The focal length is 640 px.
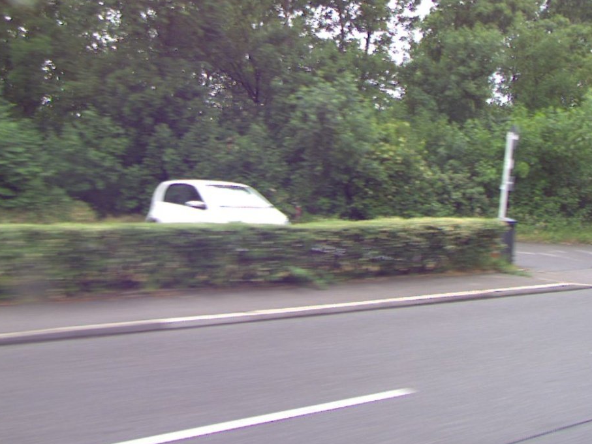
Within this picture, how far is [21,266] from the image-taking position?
771 cm

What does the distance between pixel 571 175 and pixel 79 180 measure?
60.8ft

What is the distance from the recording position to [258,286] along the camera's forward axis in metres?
9.62

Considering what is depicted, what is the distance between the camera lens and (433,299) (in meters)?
10.4

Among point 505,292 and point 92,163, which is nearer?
point 505,292

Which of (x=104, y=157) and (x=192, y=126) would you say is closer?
(x=104, y=157)

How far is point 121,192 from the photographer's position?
22.3 meters

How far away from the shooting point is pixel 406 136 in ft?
77.8

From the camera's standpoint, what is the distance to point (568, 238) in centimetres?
2408

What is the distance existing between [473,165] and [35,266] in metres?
21.2

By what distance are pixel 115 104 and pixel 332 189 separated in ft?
28.0

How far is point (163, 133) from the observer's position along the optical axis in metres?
22.1

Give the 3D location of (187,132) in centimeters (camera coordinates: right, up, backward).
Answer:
(-387, 305, -2244)

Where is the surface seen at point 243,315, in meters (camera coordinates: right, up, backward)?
(-0.69, -1.15, -8.20)

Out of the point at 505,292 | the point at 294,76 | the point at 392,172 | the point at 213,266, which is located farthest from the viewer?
the point at 294,76

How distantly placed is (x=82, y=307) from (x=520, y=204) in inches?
820

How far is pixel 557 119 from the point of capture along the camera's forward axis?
24273 millimetres

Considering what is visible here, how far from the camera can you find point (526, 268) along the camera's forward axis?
13888 millimetres

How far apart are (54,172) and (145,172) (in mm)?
3106

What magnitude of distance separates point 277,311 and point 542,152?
1905 centimetres

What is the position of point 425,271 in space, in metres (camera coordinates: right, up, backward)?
(2.34, -0.87, -12.24)

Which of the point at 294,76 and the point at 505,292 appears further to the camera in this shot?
the point at 294,76

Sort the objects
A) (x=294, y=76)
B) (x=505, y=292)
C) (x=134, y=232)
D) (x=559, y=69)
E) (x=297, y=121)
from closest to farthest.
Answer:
(x=134, y=232) → (x=505, y=292) → (x=297, y=121) → (x=294, y=76) → (x=559, y=69)
